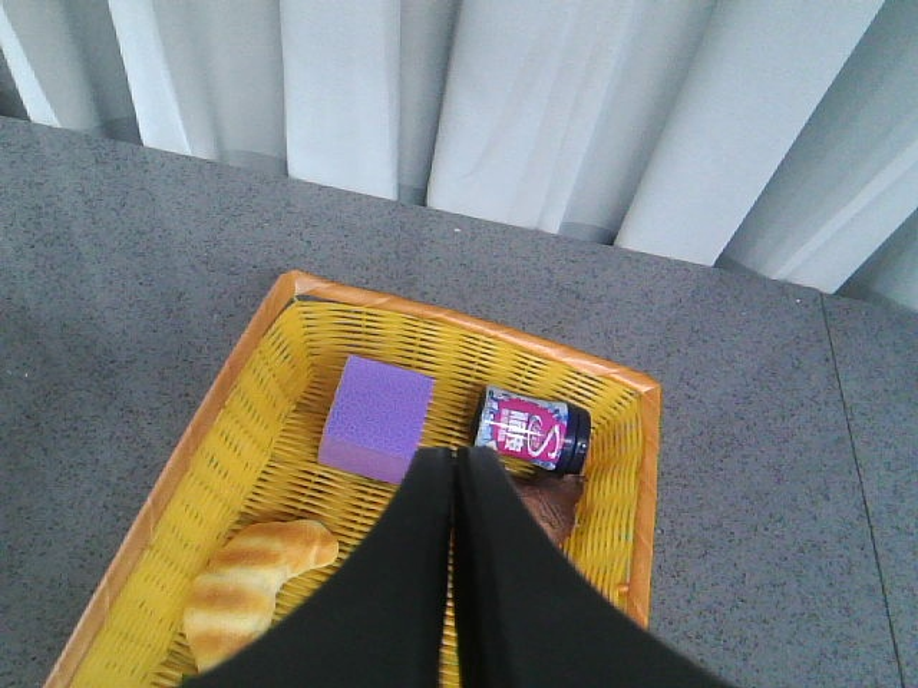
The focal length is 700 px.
Would the croissant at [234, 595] have to move leftward in the picture to reach its centre?
no
Seen from the reverse side of a transparent slide of this photo, which side of the purple block at [375, 426] is the jar on: left or right?
left
Tap the croissant on its right side, camera view. Does the croissant end up farther or closer, relative to the jar?
farther
With the camera turning rightward, would whatever is at the centre of the current view leave the shot later or earlier than the yellow basket at [240, 469]?
later
If this photo were turned upside down, which would then appear lower in it: the jar or the croissant?
the jar
